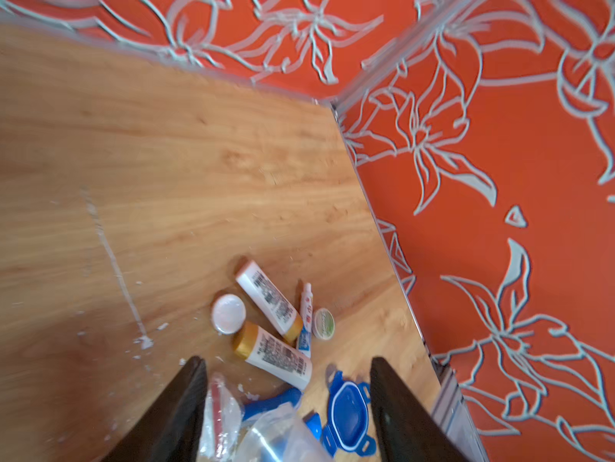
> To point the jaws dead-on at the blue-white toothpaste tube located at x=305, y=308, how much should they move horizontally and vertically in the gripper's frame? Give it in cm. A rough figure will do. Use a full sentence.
Move the gripper 2 cm to the right and 21 cm down.
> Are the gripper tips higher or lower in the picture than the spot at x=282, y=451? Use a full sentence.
The gripper tips are higher in the picture.
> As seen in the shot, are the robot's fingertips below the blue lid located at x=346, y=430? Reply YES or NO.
NO.
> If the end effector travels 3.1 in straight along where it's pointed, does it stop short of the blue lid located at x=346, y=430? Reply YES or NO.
YES.
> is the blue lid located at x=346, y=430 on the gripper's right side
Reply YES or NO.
YES.
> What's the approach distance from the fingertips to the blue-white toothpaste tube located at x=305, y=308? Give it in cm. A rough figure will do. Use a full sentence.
Projected onto the approach axis, the distance from the fingertips to the blue-white toothpaste tube located at x=305, y=308 comes to 24 cm.
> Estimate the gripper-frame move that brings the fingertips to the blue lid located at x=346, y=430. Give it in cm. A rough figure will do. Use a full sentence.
Shift 8 cm to the right, 35 cm down and 15 cm forward.
